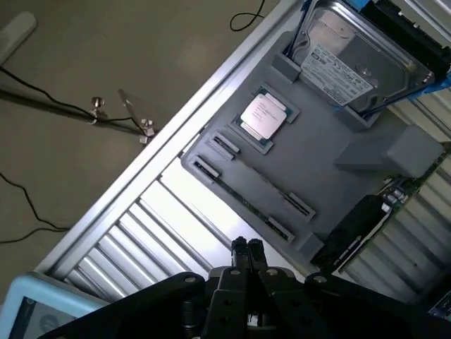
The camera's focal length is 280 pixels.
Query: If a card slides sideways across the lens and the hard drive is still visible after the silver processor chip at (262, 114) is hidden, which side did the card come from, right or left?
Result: Left
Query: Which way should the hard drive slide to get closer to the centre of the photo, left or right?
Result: Left
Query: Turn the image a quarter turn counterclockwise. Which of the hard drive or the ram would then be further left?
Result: The hard drive
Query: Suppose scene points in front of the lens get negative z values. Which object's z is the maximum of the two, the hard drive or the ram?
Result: The hard drive
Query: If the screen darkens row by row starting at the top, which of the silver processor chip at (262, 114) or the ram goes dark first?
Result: The silver processor chip
